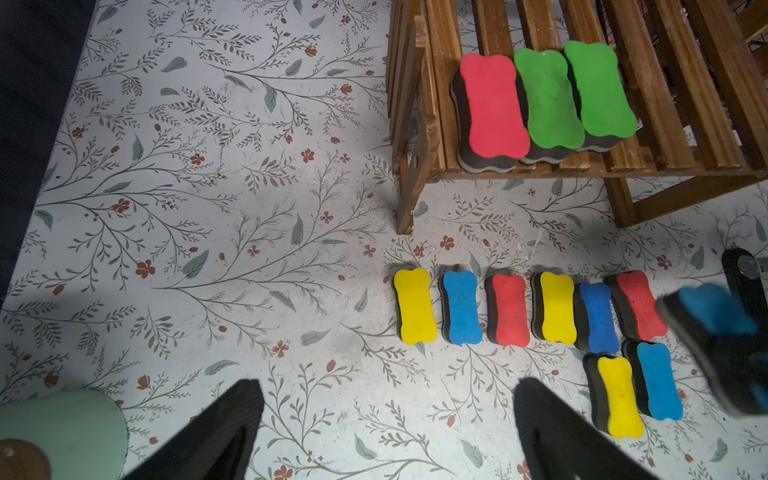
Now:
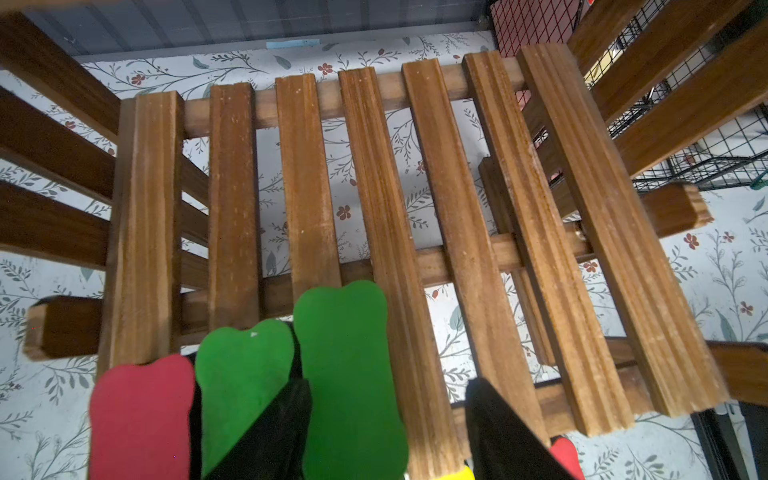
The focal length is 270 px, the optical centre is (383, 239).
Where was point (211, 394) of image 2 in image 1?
[527, 76]
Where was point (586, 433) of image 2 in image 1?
[713, 167]
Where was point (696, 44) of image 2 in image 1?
out of view
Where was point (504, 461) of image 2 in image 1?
on the gripper
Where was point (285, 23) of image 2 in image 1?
out of view
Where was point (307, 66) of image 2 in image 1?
out of view
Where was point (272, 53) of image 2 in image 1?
out of view
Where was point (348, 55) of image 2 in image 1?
out of view
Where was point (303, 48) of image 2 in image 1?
out of view
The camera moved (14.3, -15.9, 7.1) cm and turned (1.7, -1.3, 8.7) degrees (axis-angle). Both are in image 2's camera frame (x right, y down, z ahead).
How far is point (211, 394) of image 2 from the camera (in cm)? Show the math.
In image 1: (527, 76)
Lens distortion: small, but non-square pixels can throw off triangulation
Estimated depth ≈ 10.0 cm
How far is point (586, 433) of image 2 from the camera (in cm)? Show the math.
In image 1: (713, 167)
Lens distortion: small, but non-square pixels can throw off triangulation
Estimated depth ≈ 11.8 cm
